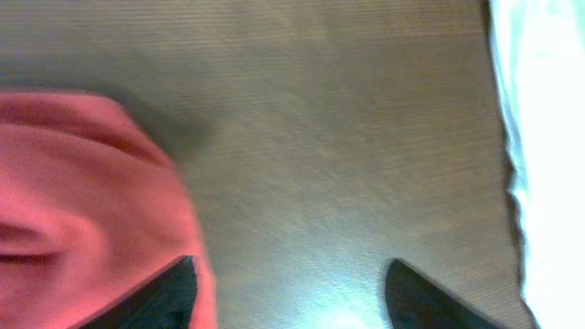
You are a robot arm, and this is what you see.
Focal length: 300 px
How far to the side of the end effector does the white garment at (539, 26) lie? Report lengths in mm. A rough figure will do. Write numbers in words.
Right one hundred ninety-seven millimetres.
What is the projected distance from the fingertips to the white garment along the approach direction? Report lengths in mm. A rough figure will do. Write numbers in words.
One hundred eighty-seven millimetres.
